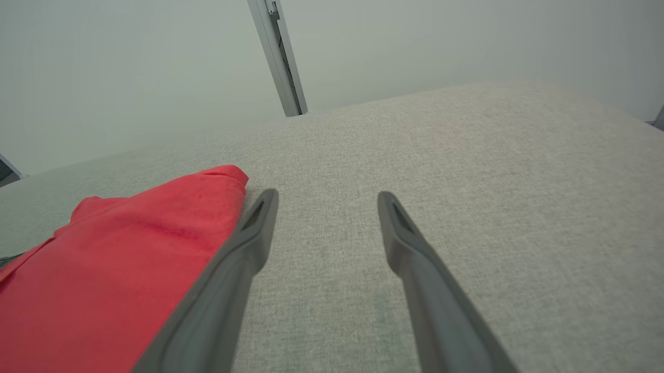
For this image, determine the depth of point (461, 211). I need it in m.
Relative to the camera, point (461, 211) sits at a depth of 0.179 m.

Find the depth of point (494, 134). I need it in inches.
From where the picture was taken, point (494, 134) is about 9.6 in away.

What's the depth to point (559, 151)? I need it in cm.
The distance between the lens and point (559, 151) is 20.9 cm.

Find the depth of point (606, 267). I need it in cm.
Looking through the camera, point (606, 267) is about 13.2 cm away.

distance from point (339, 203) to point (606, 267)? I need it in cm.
Point (606, 267) lies at a distance from point (339, 203) of about 16.7 cm.

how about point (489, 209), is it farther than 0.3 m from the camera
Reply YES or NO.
NO

